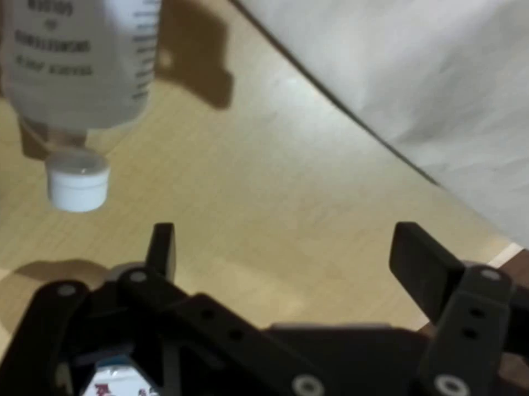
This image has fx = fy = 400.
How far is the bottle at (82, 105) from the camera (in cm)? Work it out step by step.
Physical span ~ 5.7 cm
Edge pixels: (11, 105), (145, 105)
Span in pixels = 145 - 11 = 134 px
Depth = focal length * physical span / span in pixels = 400 * 5.7 / 134 = 17.0 cm
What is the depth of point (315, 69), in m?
0.219
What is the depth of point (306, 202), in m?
0.285
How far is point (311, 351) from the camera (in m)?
0.089
